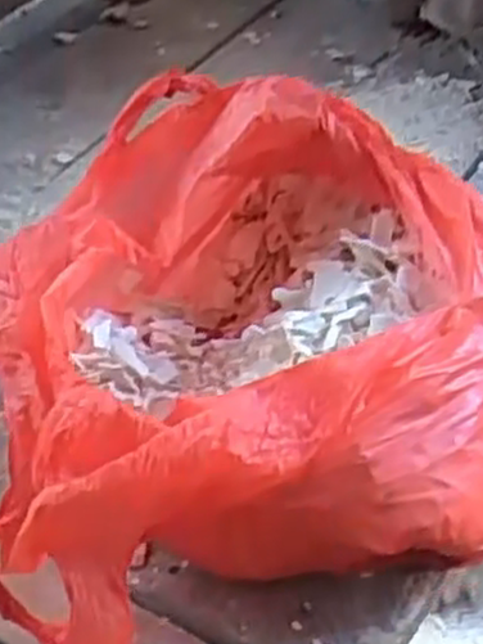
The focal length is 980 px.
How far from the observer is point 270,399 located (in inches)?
22.04

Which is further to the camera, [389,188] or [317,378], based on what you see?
[389,188]

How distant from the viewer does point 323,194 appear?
0.76m

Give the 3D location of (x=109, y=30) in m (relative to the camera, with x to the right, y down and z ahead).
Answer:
(-0.145, -0.313, 1.125)

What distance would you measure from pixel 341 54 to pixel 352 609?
25.93 inches

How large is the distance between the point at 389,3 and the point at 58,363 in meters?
0.65

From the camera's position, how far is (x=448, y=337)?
60.2cm

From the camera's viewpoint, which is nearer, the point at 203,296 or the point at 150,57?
the point at 203,296

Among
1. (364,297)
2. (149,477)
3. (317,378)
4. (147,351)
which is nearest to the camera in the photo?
(149,477)

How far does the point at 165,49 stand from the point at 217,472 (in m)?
0.69

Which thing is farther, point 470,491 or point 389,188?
point 389,188

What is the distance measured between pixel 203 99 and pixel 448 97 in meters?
0.33

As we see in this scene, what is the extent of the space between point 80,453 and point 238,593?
5.51 inches

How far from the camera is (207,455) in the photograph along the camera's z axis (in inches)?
20.40

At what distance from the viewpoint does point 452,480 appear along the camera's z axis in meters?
0.57

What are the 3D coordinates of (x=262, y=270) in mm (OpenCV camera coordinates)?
(16, -38, 769)

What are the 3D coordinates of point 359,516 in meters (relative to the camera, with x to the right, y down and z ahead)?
(0.067, 0.110, 0.550)

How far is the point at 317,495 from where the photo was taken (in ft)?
1.80

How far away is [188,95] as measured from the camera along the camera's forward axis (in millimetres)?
754

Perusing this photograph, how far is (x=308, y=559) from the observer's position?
1.837ft

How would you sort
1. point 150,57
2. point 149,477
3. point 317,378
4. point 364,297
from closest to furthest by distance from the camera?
point 149,477 → point 317,378 → point 364,297 → point 150,57

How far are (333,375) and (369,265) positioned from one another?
0.14 metres

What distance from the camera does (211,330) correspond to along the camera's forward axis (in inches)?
30.38
